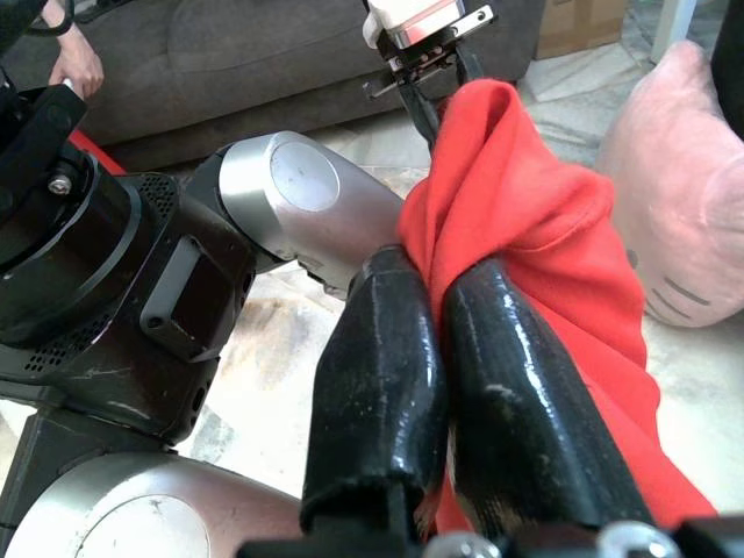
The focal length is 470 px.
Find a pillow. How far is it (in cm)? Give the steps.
Pixel: (670, 154)
Edges: (646, 78), (721, 319)
Size in pixels = √((721 - 646)² + (319 - 78)²) = 252 px
True size ≈ 41.3 cm
Distance from the camera = focal length × true size / size in pixels = 470 × 41.3 / 252 = 77.0 cm
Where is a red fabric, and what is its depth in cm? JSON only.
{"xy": [496, 192], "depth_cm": 7.8}
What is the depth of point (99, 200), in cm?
17.1
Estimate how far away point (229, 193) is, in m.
0.269
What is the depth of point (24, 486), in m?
0.177
